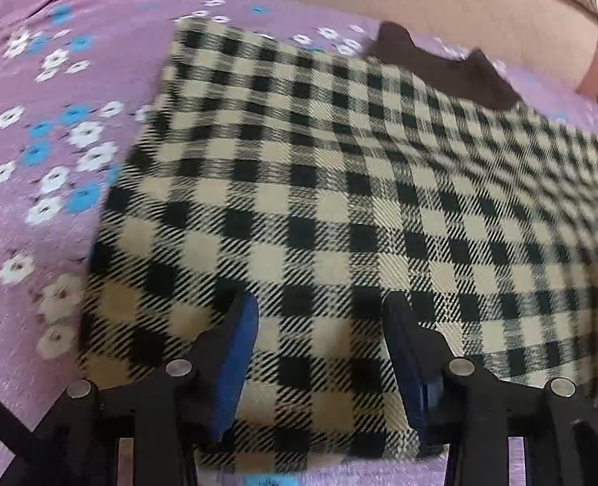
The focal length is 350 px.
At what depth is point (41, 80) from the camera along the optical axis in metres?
0.208

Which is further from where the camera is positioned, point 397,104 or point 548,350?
point 397,104

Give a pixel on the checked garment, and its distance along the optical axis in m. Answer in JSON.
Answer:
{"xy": [354, 201], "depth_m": 0.159}

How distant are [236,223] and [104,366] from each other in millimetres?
80

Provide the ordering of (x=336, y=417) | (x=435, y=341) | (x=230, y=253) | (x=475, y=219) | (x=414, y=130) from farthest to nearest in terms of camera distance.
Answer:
1. (x=414, y=130)
2. (x=475, y=219)
3. (x=230, y=253)
4. (x=336, y=417)
5. (x=435, y=341)

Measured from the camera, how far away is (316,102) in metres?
0.213

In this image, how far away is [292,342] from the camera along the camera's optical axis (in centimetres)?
12.5

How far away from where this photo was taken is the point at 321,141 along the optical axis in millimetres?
187

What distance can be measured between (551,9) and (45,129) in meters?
0.687

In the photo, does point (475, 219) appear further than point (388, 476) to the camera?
Yes

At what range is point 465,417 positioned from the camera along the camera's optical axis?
0.062 meters

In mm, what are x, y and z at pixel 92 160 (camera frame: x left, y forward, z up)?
(128, 184, 47)

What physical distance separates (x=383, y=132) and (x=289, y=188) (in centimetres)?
9.5

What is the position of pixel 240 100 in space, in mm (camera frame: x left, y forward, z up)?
(37, 197, 85)

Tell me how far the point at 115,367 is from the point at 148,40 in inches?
11.11

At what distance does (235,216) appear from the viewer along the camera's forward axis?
146 mm

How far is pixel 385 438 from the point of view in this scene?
111 mm

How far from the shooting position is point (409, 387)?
8.4 cm
